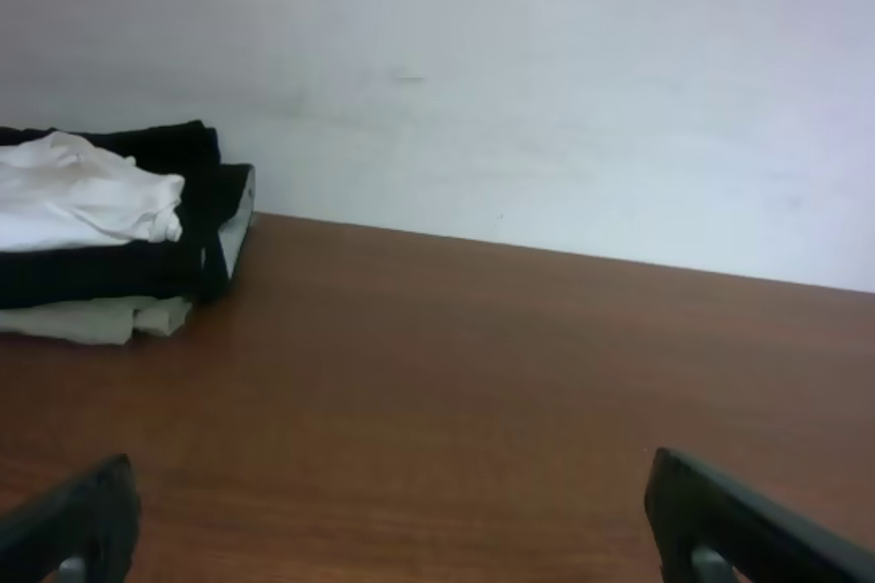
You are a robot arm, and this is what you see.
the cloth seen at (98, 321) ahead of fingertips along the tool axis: 0.25 m.
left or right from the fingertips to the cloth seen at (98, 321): Left.
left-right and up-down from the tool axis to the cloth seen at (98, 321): Left: 0.21 m; down: 0.11 m.
